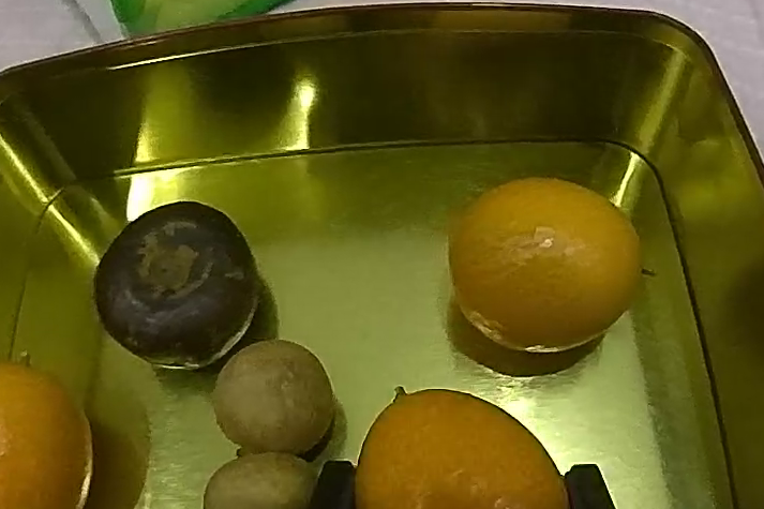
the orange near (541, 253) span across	4 cm
